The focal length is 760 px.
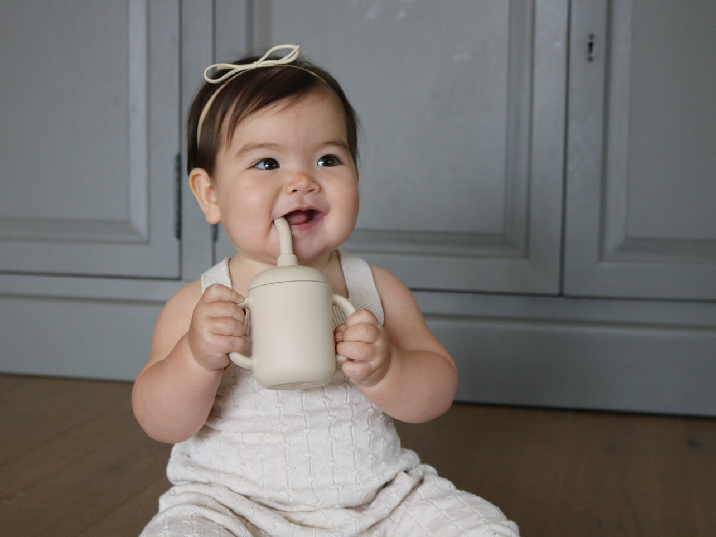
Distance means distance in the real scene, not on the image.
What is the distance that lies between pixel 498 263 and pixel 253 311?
2.52ft

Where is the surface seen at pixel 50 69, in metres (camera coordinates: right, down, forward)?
(-0.57, -0.37, 1.42)

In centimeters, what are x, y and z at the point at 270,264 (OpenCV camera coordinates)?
(-9, 0, 74)

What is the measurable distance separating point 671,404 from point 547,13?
2.24ft

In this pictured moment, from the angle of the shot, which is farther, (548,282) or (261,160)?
(548,282)

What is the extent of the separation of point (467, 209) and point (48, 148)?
79cm

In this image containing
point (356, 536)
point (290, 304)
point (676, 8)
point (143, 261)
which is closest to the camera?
point (290, 304)

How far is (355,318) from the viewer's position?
24.1 inches

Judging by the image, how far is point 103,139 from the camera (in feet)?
4.63

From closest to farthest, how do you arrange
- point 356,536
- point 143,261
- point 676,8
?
point 356,536
point 676,8
point 143,261

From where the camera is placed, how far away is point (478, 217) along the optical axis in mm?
1294

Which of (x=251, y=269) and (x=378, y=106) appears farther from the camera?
(x=378, y=106)

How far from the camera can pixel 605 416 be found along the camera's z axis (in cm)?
128

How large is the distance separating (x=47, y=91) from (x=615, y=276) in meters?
1.08

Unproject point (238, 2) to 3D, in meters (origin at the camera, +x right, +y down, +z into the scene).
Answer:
(-0.21, -0.46, 1.32)

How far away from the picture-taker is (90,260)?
143cm

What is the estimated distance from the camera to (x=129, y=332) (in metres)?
1.44

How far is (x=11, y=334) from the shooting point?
4.90ft

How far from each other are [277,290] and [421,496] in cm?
28

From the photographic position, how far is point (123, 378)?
145cm

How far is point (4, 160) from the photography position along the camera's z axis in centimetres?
146

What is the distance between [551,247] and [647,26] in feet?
1.26

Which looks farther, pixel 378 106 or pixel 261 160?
pixel 378 106
